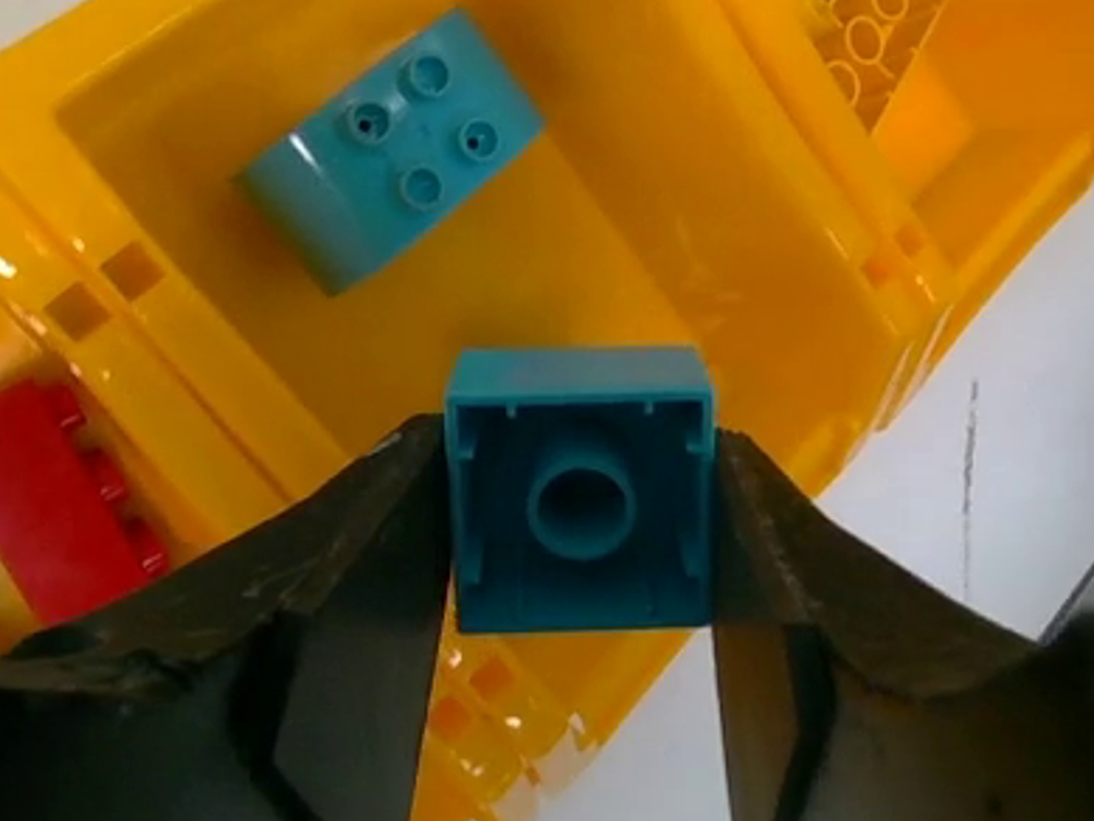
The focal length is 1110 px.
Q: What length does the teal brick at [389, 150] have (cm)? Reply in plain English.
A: At its longest, the teal brick at [389, 150] measures roughly 5.6 centimeters.
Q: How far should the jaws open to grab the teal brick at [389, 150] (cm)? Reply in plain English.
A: The breadth of the teal brick at [389, 150] is about 3.1 centimeters.
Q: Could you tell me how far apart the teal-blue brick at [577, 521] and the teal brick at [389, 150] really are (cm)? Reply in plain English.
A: In the real scene, the teal-blue brick at [577, 521] and the teal brick at [389, 150] are separated by 10.8 centimeters, point to point.
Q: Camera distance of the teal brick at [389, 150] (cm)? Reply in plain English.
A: Looking through the camera, the teal brick at [389, 150] is about 21.8 centimeters away.
